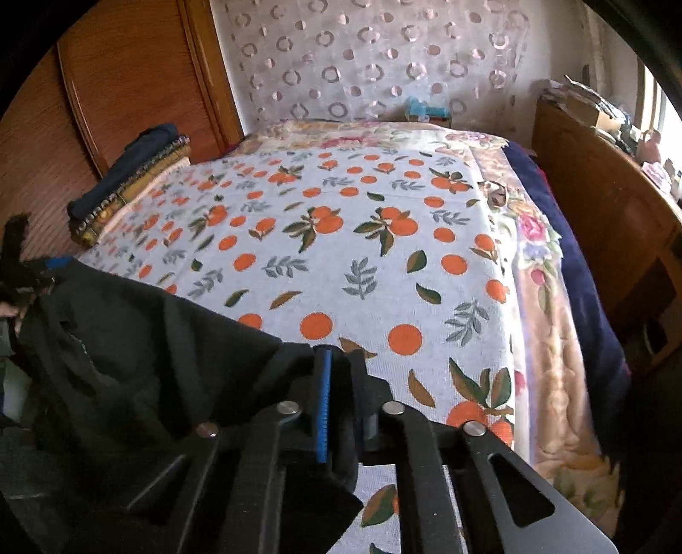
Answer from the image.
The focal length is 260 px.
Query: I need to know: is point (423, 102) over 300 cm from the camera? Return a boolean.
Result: False
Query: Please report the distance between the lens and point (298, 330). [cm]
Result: 16.7
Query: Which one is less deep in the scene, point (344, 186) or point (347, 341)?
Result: point (347, 341)
